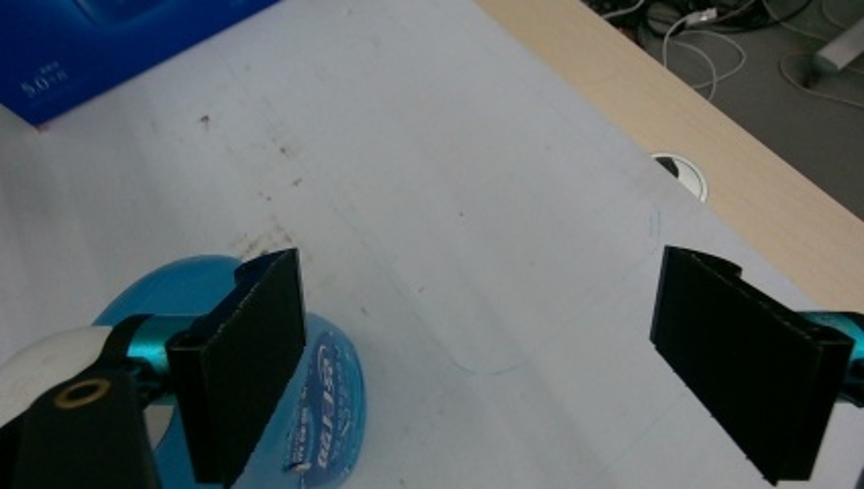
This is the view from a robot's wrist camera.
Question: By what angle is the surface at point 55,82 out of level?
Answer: 89°.

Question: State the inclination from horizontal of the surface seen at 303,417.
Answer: 86°.

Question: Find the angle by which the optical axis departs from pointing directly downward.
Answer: 23°.

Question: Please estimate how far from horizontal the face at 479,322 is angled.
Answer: 0°.

